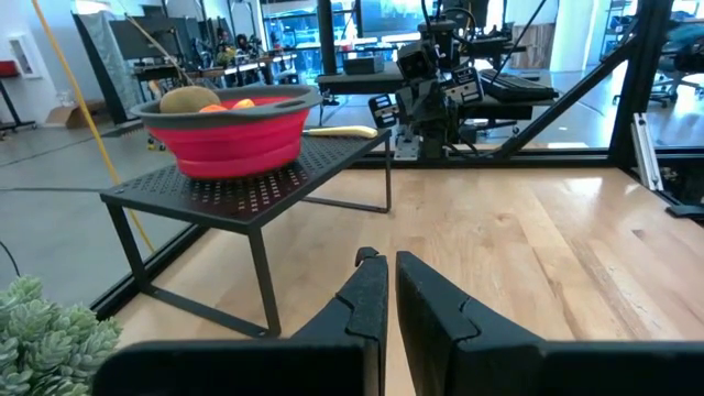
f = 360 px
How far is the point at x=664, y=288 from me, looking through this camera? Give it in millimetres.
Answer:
About 382 millimetres.
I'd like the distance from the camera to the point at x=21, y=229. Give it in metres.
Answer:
About 2.635 metres.
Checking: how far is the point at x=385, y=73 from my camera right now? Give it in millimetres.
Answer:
About 1269 millimetres.
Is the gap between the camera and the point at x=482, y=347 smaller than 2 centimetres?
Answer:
No.
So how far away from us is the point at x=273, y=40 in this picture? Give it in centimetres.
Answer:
About 425.6 centimetres.
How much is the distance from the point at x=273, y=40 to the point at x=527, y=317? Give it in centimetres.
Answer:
About 455.6 centimetres.
